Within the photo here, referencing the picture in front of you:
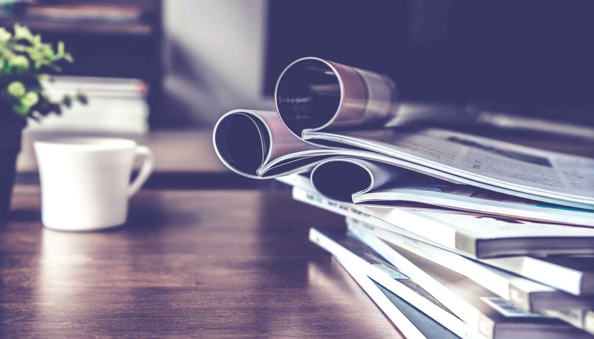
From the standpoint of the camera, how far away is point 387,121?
554mm

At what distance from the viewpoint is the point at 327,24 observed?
1.49 metres

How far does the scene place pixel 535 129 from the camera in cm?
149

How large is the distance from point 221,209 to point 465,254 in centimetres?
44

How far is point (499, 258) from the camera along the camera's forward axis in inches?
11.1

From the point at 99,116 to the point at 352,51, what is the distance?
2.47 feet

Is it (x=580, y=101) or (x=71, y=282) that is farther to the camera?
(x=580, y=101)

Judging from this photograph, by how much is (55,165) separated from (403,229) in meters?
0.36

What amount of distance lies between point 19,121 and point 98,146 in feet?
0.37

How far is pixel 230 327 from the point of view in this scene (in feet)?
1.10

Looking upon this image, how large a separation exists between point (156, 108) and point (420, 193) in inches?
62.2

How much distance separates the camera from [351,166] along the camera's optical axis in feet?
1.38

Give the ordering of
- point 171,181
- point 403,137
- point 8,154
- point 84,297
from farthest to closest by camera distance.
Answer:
point 171,181, point 8,154, point 403,137, point 84,297

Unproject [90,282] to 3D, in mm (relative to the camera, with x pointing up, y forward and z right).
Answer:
(-88, 416, -161)

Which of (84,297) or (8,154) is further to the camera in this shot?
(8,154)

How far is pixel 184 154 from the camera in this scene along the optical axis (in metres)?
1.21

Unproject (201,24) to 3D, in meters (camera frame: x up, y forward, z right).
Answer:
(0.52, 1.91, -0.34)

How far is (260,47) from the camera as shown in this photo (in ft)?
6.40

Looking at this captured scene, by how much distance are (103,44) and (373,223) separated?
5.28ft

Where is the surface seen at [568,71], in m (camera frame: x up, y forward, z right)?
(0.26, 1.40, 0.71)

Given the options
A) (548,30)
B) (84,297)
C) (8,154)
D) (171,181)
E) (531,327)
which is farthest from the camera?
(548,30)

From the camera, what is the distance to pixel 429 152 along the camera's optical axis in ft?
1.33

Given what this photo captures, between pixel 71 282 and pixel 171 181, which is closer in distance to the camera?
pixel 71 282
